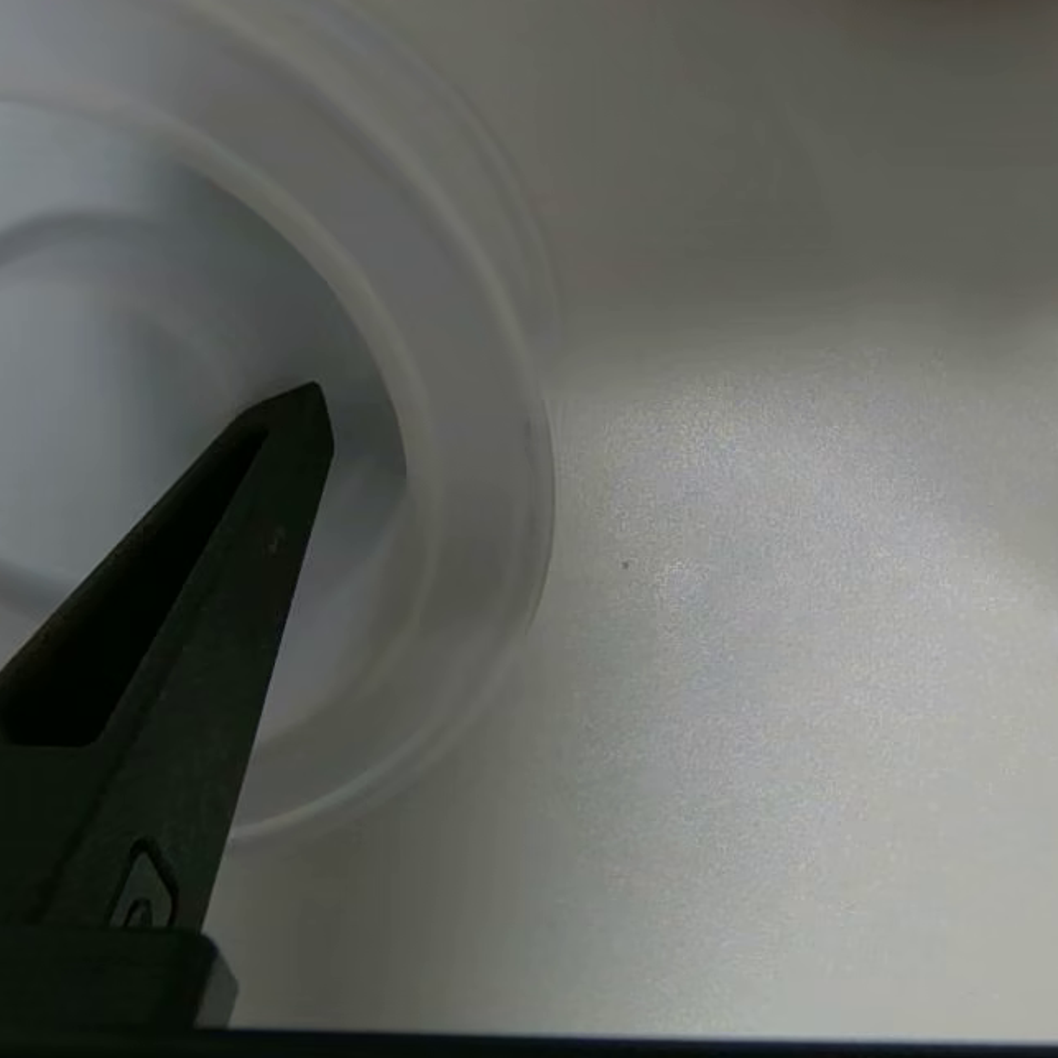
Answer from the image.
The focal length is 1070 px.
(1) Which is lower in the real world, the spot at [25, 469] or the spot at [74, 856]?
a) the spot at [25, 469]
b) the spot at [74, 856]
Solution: a
